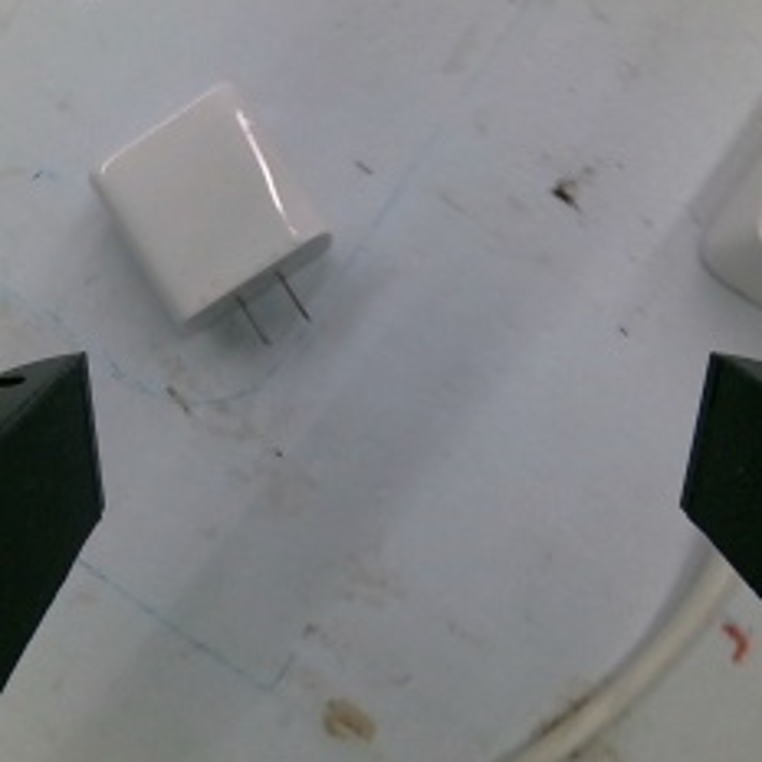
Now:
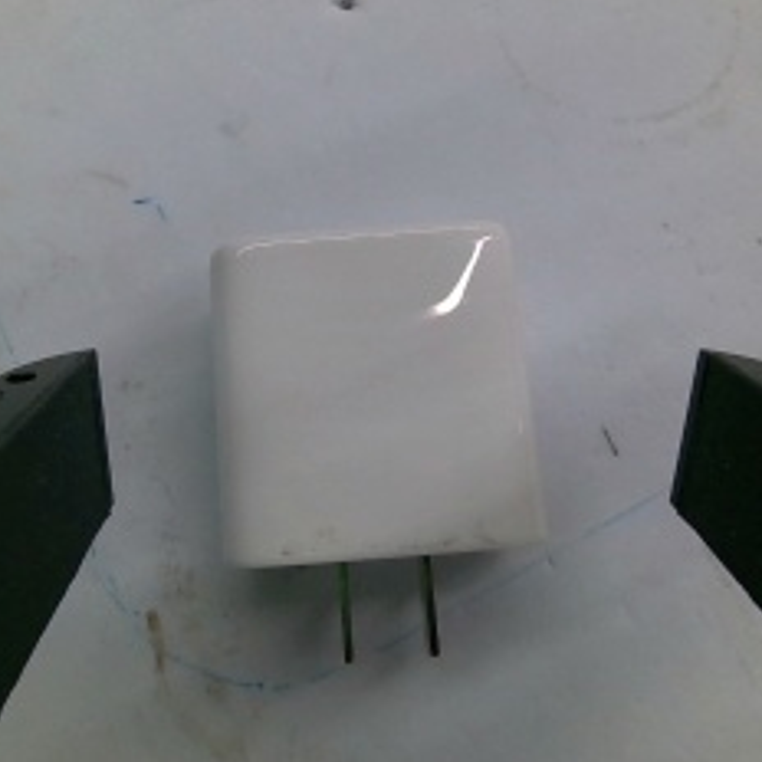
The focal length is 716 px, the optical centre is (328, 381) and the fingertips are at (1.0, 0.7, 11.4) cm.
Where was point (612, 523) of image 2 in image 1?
[387, 212]
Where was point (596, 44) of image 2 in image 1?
out of view
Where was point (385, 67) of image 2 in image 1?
[129, 17]
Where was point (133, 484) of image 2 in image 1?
[120, 331]
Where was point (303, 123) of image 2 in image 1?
[102, 77]
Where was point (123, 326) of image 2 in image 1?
[68, 250]
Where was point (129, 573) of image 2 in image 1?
[146, 374]
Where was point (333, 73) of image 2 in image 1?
[102, 38]
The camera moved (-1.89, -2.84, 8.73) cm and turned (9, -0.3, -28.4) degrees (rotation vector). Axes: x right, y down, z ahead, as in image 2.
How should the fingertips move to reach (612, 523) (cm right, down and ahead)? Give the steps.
Same point in image 1: (387, 212)
Lens distortion: small
Corrected for the turn = (387, 212) rotated by (-9, 0.3, 28.4) degrees = (434, 371)
Parallax in x = 434 - 612 = -178 px
Pixels from centre = 434 - 328 = 106 px
Depth = (focal length × move right - pixels from centre × move ahead) / parallax = (716 × (-1.89) - 106 × 8.73) / (-178) = (-1353.24 - 925.38) / (-178) = -2278.62 / (-178) = 12.8 cm
Right of the camera = (x - centre x) × depth / focal length = (612 - 328) × 12.8 / 716 = 5.1 cm
Down from the camera = (y - centre y) × depth / focal length = (523 - 381) × 12.8 / 716 = 2.5 cm
From the fingertips = (right, down, depth) - fingertips = (5.1, 2.5, 12.8) - (1.0, 0.7, 11.4) = (4.1, 1.8, 1.4) cm
Between the fingers? no
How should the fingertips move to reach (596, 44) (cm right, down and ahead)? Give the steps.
Same point in image 1: out of view, so can't triangulate
Depth by eye ≈ 14.1 cm
Right of the camera = (x - centre x) × depth / focal length = (596 - 328) × 14.1 / 716 = 5.3 cm
Down from the camera = (y - centre y) × depth / focal length = (44 - 381) × 14.1 / 716 = -6.6 cm
From the fingertips = (right, down, depth) - fingertips = (5.3, -6.6, 14.1) - (1.0, 0.7, 11.4) = (4.3, -7.3, 2.7) cm
Between the fingers? no
